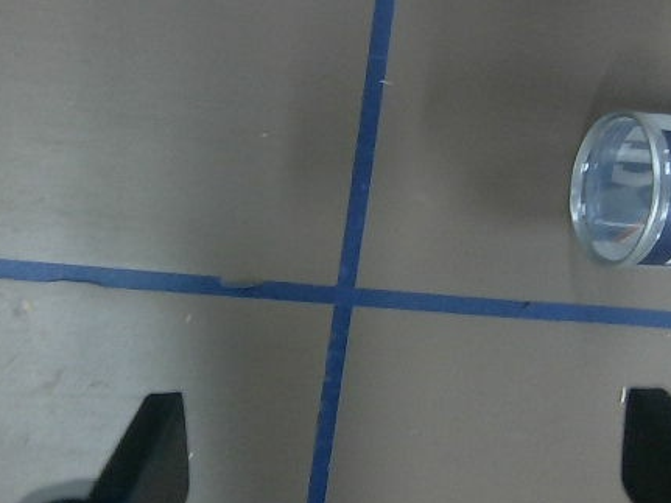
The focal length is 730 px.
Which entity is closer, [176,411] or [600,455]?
[176,411]

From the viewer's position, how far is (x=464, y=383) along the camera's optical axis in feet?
1.304

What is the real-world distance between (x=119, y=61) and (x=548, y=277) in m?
0.244

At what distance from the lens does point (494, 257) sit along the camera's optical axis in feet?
1.260

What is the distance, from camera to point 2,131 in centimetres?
33.8

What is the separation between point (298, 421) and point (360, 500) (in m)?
0.060

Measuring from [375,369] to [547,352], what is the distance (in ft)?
0.315

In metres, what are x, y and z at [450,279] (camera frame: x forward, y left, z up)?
(0.383, -0.061, -0.015)

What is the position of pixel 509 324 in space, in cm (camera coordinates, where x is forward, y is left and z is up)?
(39.4, -9.4, -4.0)

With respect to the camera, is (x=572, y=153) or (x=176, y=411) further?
(x=572, y=153)

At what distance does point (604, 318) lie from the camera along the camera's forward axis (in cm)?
40.1

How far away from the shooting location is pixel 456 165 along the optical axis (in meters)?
0.370

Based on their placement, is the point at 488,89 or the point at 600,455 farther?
the point at 600,455

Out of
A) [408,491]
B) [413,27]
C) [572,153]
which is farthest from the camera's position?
[408,491]

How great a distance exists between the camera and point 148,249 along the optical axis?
35.8 centimetres

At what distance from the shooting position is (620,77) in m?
0.373

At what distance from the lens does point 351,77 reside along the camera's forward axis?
35.3 cm

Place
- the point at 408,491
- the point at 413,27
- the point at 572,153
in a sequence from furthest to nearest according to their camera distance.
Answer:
the point at 408,491 → the point at 572,153 → the point at 413,27

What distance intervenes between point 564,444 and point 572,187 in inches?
5.82

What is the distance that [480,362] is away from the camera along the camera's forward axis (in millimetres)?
396

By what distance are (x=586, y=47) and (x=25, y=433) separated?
344 mm

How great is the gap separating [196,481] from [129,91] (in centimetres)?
20.3

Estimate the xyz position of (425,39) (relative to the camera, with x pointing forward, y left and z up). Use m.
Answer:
(0.354, -0.044, 0.104)
